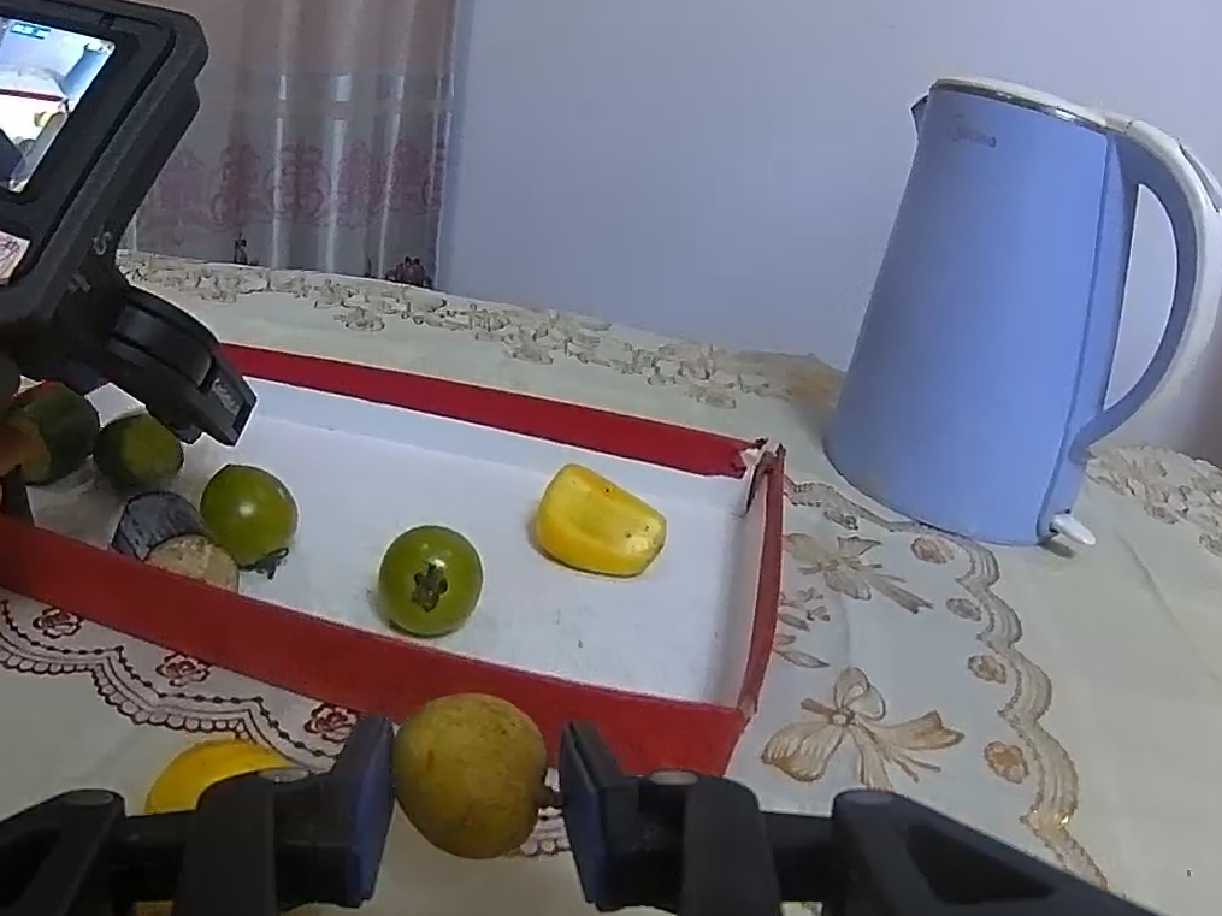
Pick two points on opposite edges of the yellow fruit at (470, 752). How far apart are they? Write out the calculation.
True span ≈ 2.6 cm
Endpoints: (470, 693), (470, 857)
Span in the image = 857 − 693 = 164 px
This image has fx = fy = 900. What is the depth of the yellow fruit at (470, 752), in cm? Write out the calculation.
Distance from the camera = focal length × true span ÷ span in the image = 900 × 2.6 ÷ 164 = 14.3 cm
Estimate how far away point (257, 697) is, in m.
0.258
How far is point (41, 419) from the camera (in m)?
0.342
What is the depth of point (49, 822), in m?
0.081
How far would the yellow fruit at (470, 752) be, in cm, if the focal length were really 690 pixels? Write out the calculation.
Distance from the camera = focal length × true span ÷ span in the image = 690 × 2.6 ÷ 164 = 10.9 cm
